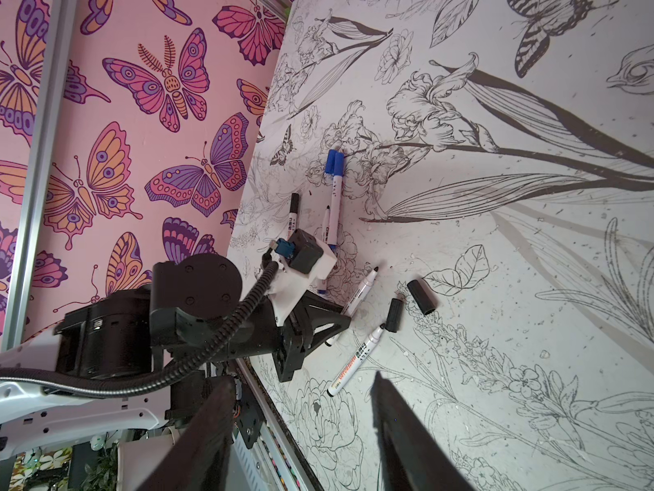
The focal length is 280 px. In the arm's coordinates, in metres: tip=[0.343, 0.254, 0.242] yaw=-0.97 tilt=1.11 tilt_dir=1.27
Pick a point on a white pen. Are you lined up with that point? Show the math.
White pen: at (367, 282)
Where the gripper would land if lowered vertically: (509, 358)
Gap right in the image ≈ -0.132 m
Gap up in the image ≈ 0.078 m
Image right, in the arm's axes = (cos(yaw), sin(yaw)) = (cos(-0.97), sin(-0.97)) = (0.565, -0.825)
Image up, in the arm's axes = (-sin(yaw), cos(yaw)) = (0.825, 0.565)
Move = gap right × image right + gap up × image up = -0.132 × (0.565, -0.825) + 0.078 × (0.825, 0.565) = (-0.010, 0.153) m
Goal = tip + move = (0.343, 0.254) + (-0.010, 0.153) = (0.333, 0.407) m
Distance to move = √((-0.010)² + 0.153²) = 0.153 m
Lined up (within 0.02 m)? 0.153 ≥ 0.02, so no
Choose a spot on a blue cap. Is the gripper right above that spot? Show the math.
Blue cap: at (337, 157)
Where the gripper would land if lowered vertically: (509, 358)
Gap right in the image ≈ -0.163 m
Gap up in the image ≈ 0.259 m
Image right, in the arm's axes = (cos(yaw), sin(yaw)) = (cos(-0.97), sin(-0.97)) = (0.565, -0.825)
Image up, in the arm's axes = (-sin(yaw), cos(yaw)) = (0.825, 0.565)
Move = gap right × image right + gap up × image up = -0.163 × (0.565, -0.825) + 0.259 × (0.825, 0.565) = (0.122, 0.281) m
Goal = tip + move = (0.343, 0.254) + (0.122, 0.281) = (0.465, 0.535) m
Distance to move = √(0.122² + 0.281²) = 0.306 m
Lined up (within 0.02 m)? 0.306 ≥ 0.02, so no
